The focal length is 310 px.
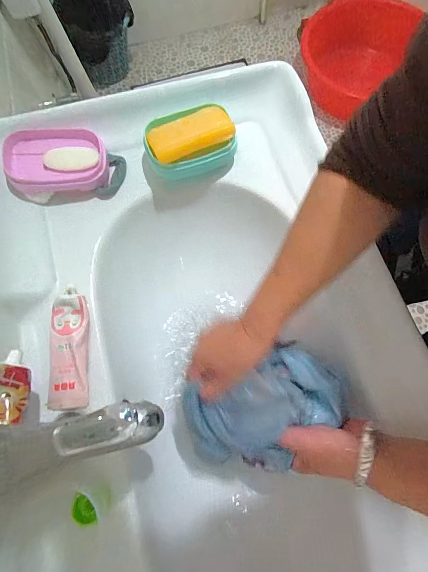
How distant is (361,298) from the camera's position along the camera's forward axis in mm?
380

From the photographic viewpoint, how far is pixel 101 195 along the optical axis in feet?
1.369

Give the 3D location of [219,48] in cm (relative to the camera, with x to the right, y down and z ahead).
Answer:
(2.5, -105.2, 132.0)

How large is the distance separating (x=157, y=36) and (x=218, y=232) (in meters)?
1.272

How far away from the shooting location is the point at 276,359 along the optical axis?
324 mm

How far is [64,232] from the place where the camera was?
0.423 m

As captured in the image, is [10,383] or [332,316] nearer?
[10,383]

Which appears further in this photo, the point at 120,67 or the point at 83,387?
the point at 120,67

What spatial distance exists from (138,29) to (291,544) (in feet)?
5.194

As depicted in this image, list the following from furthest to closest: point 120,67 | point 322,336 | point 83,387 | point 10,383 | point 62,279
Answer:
1. point 120,67
2. point 62,279
3. point 322,336
4. point 83,387
5. point 10,383

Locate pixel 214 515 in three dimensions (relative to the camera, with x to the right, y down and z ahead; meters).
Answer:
(0.001, 0.288, 0.404)

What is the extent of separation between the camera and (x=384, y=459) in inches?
11.29

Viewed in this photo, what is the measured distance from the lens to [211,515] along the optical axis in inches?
15.85

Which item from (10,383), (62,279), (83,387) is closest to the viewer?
(10,383)

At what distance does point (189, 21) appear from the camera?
127.6 cm

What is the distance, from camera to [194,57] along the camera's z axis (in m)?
1.383

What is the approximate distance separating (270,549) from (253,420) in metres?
0.194

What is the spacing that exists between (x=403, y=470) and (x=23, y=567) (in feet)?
1.175

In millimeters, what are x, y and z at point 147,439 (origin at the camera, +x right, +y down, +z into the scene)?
(-54, 124, 260)

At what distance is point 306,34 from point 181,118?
1234 millimetres

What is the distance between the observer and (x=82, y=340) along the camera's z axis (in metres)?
0.361

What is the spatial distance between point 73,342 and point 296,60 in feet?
5.212

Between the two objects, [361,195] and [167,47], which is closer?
[361,195]
